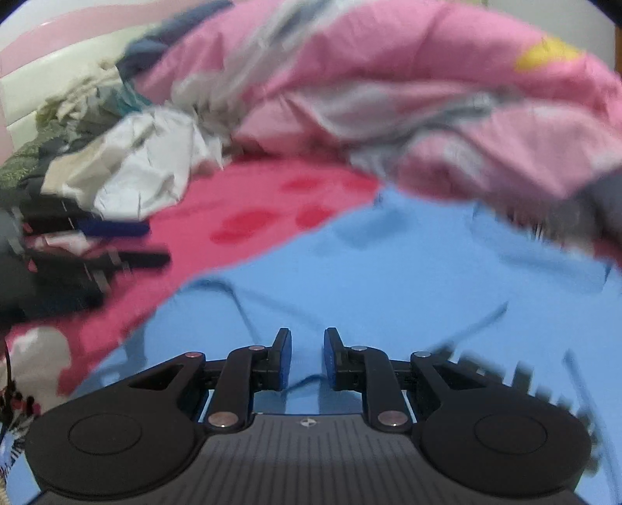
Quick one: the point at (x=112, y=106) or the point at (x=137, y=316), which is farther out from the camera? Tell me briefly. That would be the point at (x=112, y=106).
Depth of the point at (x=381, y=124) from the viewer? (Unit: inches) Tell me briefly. It's roughly 13.2 inches from the lens.
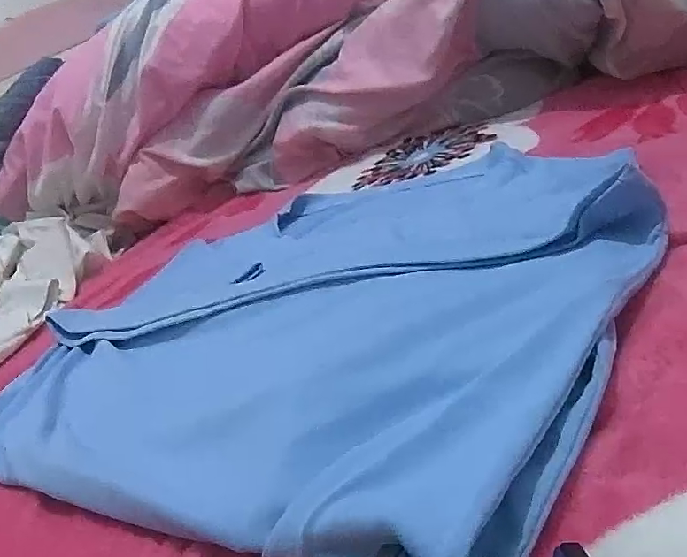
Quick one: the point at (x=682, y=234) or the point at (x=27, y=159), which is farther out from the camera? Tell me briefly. That would be the point at (x=27, y=159).
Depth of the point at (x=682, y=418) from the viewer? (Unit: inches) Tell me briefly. It's roughly 7.1 inches from the lens.
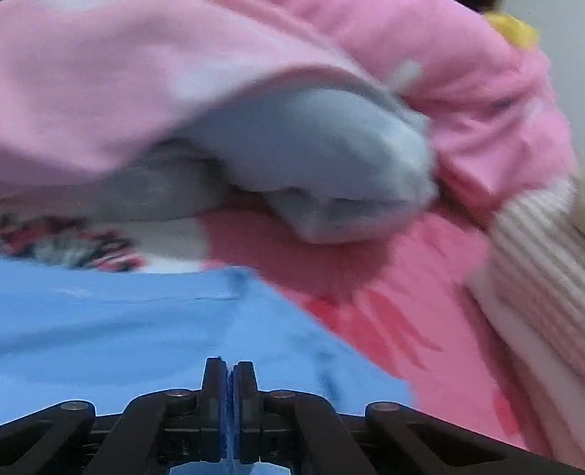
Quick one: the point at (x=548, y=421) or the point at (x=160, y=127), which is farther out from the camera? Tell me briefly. That would be the point at (x=548, y=421).
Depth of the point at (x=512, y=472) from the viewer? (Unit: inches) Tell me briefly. It's roughly 2.8 inches from the lens.
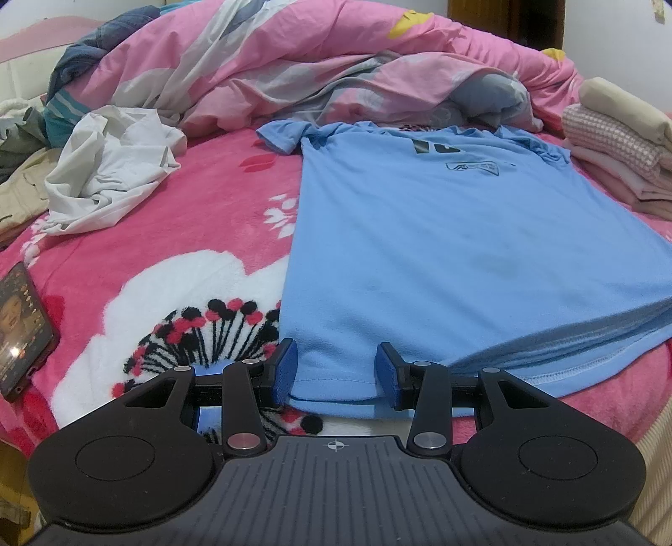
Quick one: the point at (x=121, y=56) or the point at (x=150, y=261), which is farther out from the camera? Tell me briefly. That would be the point at (x=121, y=56).
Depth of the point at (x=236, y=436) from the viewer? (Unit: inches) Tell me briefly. It's roughly 2.5 inches from the lens.
